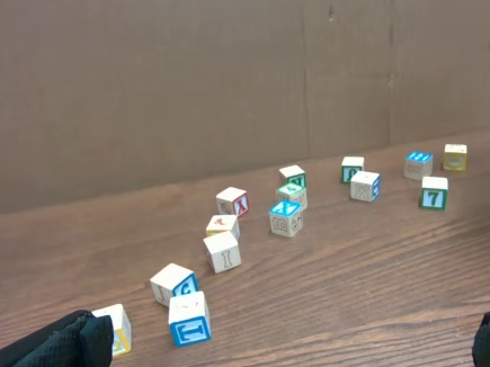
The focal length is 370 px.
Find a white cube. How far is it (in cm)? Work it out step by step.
Position in the image: (223, 248)
Edges: (218, 235), (229, 268)
Size in pixels = √((229 - 218)² + (268 - 235)²) = 35 px
True size ≈ 3.7 cm
Depth = focal length × true size / size in pixels = 370 × 3.7 / 35 = 39.1 cm
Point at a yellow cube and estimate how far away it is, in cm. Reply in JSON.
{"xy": [455, 151], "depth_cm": 53.8}
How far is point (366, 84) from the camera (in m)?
0.611
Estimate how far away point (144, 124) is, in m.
0.584
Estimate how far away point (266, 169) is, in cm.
62.4
